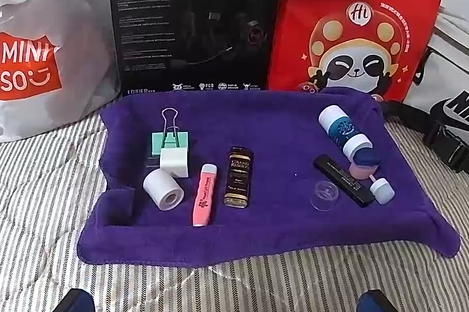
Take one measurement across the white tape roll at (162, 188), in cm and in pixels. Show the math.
Actual span ~ 4.2 cm
Edge pixels: (149, 173), (176, 206)
Apparent span = sqrt((176 - 149)**2 + (206 - 173)**2) = 43 px
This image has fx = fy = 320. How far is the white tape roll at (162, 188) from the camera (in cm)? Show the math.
Depth = focal length * actual span / apparent span = 320 * 4.2 / 43 = 31.3 cm
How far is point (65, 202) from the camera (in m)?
0.314
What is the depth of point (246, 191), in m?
0.318
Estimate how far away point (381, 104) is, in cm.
42.7
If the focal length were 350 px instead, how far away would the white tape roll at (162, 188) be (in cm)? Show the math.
Depth = focal length * actual span / apparent span = 350 * 4.2 / 43 = 34.2 cm
